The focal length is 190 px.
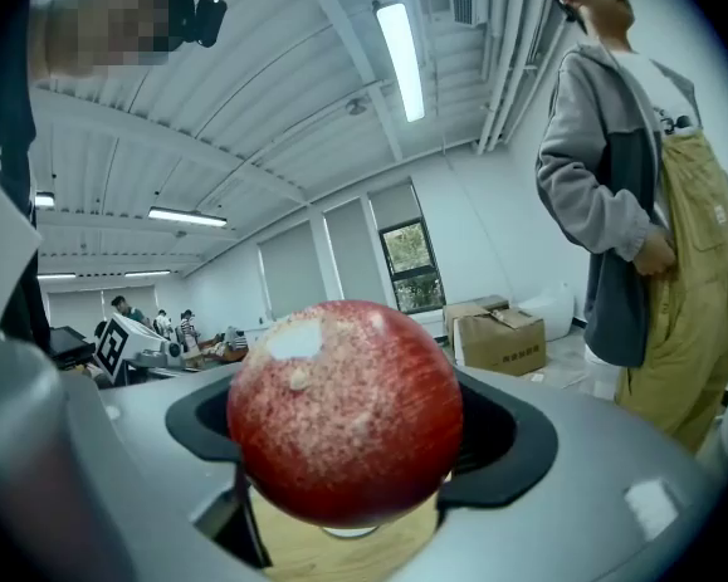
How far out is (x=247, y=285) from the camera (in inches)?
150.48

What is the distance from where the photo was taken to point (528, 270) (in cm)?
213.3

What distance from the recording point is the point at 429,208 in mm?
2581

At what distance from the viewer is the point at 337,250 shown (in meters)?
3.253

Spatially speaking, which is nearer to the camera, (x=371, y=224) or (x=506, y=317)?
(x=506, y=317)

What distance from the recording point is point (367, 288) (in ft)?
10.418

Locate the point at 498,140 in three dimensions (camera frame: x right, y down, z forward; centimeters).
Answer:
(197.5, -208.9, 190.8)

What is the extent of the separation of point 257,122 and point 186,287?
559.8cm

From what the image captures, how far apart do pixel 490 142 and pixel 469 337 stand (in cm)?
257.9

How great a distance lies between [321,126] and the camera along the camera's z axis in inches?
62.82

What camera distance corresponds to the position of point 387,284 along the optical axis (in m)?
3.012

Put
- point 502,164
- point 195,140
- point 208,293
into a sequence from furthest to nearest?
point 208,293 > point 502,164 > point 195,140

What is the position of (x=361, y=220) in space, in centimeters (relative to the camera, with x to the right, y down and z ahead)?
(-3.5, -119.3, 306.7)

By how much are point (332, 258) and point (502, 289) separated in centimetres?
267.1

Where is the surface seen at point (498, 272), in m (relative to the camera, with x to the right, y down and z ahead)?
(1.846, -0.226, 2.309)

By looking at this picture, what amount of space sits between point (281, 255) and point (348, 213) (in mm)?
1639

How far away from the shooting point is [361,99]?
3.530 feet

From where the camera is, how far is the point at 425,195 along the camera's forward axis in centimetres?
257.3

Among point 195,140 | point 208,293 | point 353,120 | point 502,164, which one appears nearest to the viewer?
point 195,140

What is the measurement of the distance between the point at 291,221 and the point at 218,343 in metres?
3.316

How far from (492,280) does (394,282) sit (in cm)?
146.1

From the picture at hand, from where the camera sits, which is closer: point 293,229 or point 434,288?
point 434,288

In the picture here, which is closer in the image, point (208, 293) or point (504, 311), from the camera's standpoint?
point (504, 311)
